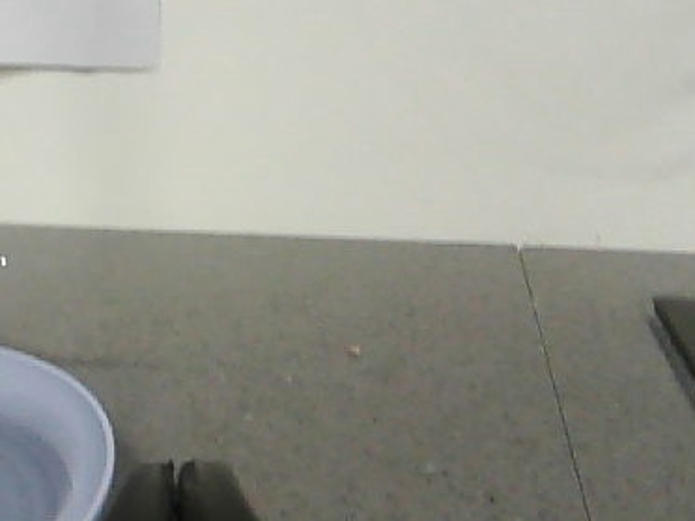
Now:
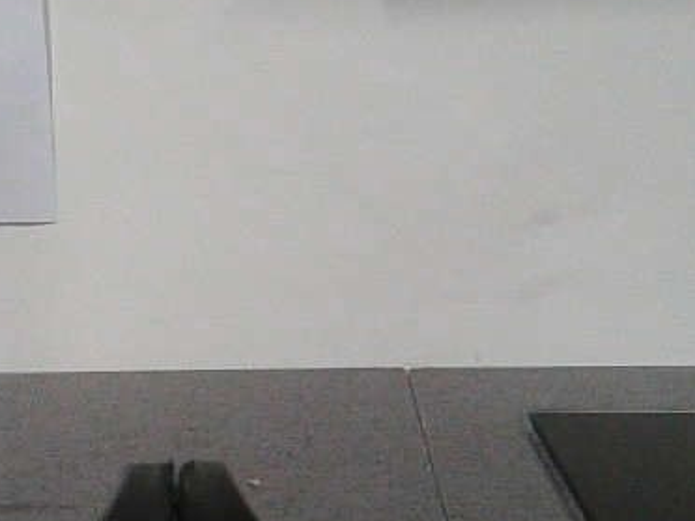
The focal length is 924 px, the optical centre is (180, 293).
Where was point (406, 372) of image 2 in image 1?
[518, 249]
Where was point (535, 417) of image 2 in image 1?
[658, 302]
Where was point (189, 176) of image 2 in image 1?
[303, 27]
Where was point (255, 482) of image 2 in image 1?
[353, 349]
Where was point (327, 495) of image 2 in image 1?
[430, 367]
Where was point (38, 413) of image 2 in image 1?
[133, 268]
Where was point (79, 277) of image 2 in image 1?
[180, 132]
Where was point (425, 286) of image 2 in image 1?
[549, 159]
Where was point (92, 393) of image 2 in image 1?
[187, 251]
